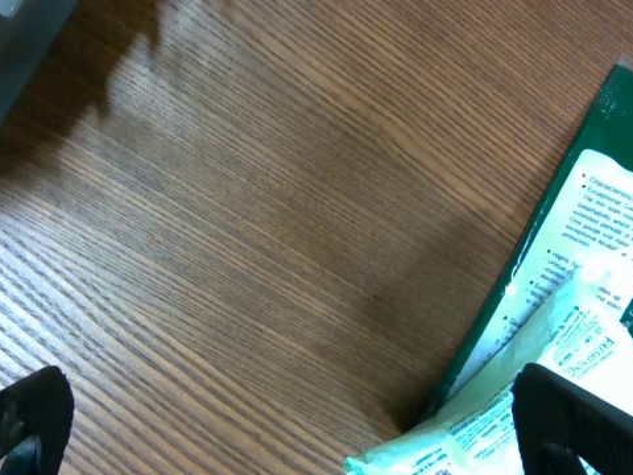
**Are the gripper fingertips closer than 0.4 m to the green packet at <627, 203>?
Options: Yes | No**
Yes

